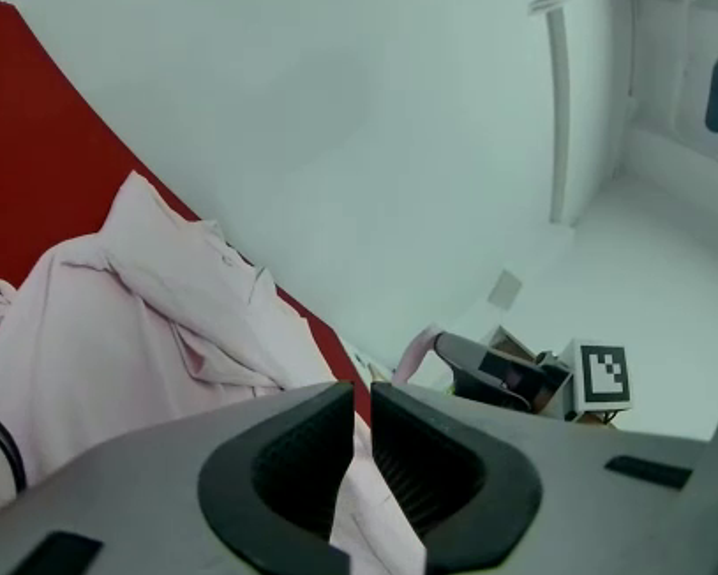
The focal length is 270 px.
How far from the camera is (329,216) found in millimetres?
688

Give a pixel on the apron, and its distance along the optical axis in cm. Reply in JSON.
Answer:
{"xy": [129, 318], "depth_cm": 20.0}

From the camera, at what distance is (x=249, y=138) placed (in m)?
0.479

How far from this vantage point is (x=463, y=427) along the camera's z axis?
0.074 metres

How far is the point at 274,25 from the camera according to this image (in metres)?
0.357

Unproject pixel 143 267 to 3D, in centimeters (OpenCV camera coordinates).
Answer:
(-23.6, -1.7, 24.8)

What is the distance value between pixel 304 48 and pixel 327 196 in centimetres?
34.8

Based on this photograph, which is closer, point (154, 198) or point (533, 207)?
point (154, 198)

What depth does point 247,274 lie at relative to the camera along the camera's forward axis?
0.574 m

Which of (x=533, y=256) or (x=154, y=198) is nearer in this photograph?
(x=154, y=198)

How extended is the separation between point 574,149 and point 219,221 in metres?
1.582

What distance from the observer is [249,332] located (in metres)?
0.382

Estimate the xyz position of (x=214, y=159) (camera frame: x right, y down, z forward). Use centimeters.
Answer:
(-30.0, -25.7, 47.1)

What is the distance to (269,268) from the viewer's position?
2.274ft

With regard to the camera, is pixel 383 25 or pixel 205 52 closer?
pixel 205 52

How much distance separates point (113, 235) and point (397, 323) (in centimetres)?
106.8

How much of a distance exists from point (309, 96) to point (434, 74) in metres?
0.361

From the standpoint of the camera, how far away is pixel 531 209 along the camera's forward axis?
123.0cm
